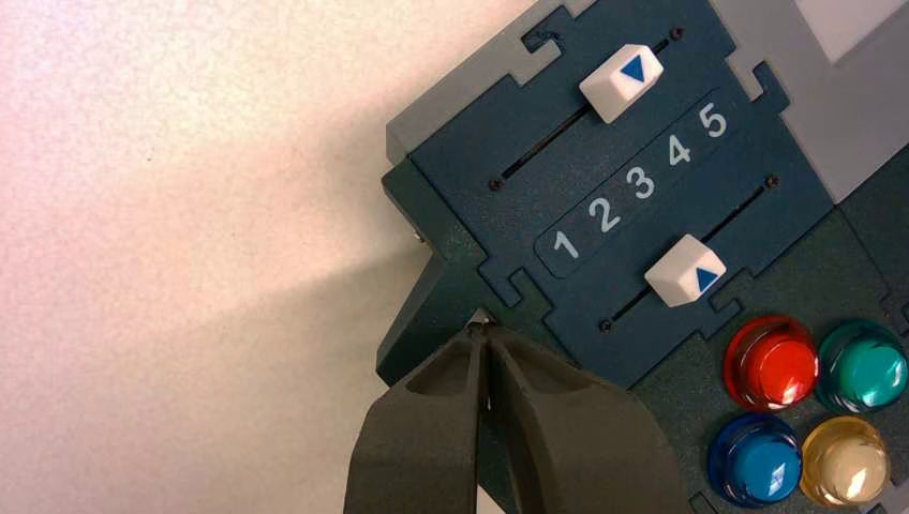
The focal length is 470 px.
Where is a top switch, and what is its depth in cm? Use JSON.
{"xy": [626, 75], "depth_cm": 12.0}
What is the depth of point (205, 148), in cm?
20.3
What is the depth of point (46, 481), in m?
0.208
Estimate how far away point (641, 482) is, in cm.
7.0
